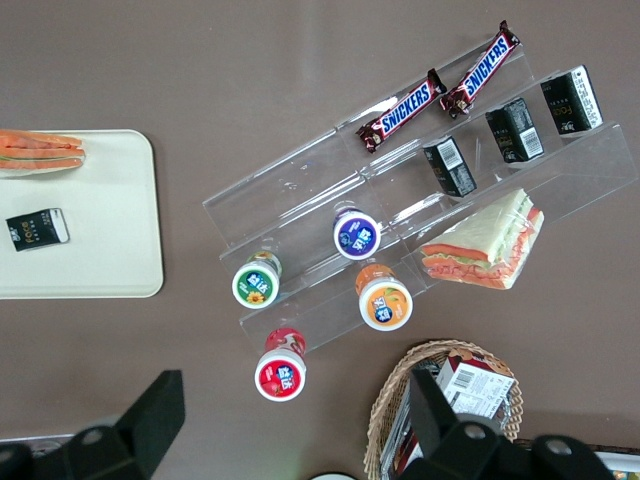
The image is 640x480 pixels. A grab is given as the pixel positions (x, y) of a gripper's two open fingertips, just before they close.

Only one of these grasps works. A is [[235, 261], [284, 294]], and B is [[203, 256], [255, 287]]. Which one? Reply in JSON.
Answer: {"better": "A", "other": "finger_hits_object"}

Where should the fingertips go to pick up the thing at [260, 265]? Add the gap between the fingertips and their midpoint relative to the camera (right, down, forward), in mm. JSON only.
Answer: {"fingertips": [[233, 264], [285, 294]], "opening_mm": 76, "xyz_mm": [-82, 49, 489]}

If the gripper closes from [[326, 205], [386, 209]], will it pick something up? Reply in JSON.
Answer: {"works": false, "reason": "slips"}

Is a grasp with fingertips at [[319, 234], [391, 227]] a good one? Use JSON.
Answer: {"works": true}

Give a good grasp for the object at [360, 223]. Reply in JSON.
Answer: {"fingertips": [[329, 247], [382, 218]]}

